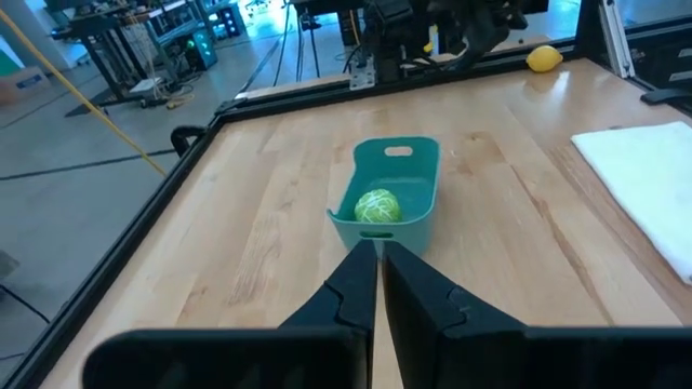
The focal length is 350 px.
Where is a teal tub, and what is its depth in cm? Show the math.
Location: (397, 161)
Endpoints: (348, 189), (435, 198)
Apparent size = √((435 − 348)² + (198 − 189)²) = 87 px
Real size ≈ 10.3 cm
Distance from the camera = focal length × real size ÷ apparent size = 350 × 10.3 ÷ 87 = 41.4 cm
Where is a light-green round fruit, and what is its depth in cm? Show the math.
Location: (378, 210)
Endpoints: (356, 205), (399, 205)
Apparent size = 399 − 356 = 43 px
Real size ≈ 4.5 cm
Distance from the camera = focal length × real size ÷ apparent size = 350 × 4.5 ÷ 43 = 36.6 cm
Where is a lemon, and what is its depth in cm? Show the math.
Location: (544, 58)
Endpoints: (534, 49), (553, 68)
Apparent size = √((553 − 534)² + (68 − 49)²) = 27 px
Real size ≈ 4.8 cm
Distance from the camera = focal length × real size ÷ apparent size = 350 × 4.8 ÷ 27 = 62.2 cm
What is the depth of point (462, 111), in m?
0.57
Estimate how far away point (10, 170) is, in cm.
313.0
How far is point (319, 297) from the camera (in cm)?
6.9
